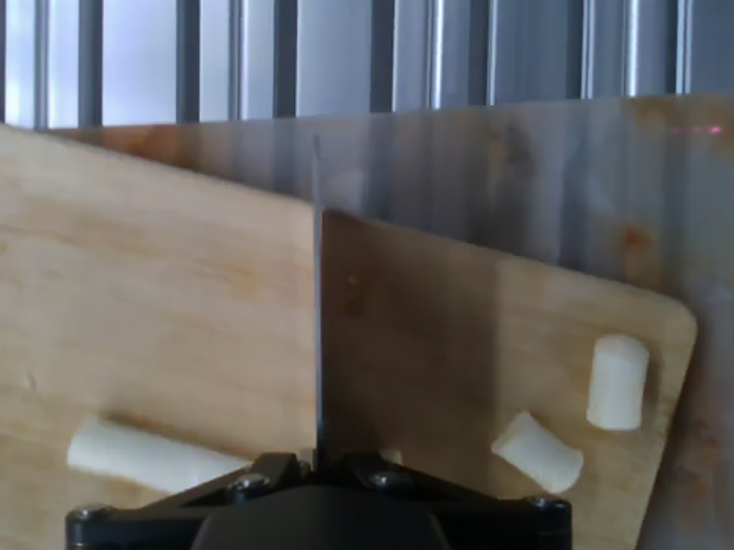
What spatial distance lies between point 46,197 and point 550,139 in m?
0.20

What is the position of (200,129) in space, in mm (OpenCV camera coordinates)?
(-69, -60, 289)

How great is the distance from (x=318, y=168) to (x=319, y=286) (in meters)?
0.05

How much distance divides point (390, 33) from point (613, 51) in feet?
0.30

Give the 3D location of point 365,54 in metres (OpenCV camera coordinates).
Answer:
(-0.001, -0.091, 0.292)

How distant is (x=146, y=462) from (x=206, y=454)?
0.073 ft

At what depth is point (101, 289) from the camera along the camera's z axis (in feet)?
0.89

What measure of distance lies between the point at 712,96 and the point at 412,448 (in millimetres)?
188

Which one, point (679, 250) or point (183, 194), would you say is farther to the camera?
point (679, 250)

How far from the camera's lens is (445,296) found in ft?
0.92

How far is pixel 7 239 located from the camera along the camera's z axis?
26.9 cm

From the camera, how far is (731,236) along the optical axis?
300 millimetres

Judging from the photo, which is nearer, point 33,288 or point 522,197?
point 33,288

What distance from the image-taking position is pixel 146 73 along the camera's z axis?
0.29m

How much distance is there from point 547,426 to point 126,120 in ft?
0.69

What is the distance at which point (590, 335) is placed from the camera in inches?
11.10

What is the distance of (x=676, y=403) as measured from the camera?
0.936 ft

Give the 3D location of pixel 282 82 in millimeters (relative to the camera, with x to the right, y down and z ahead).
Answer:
(-35, -79, 291)

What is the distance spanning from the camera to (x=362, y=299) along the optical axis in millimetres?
278

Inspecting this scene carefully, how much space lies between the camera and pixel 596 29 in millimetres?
296
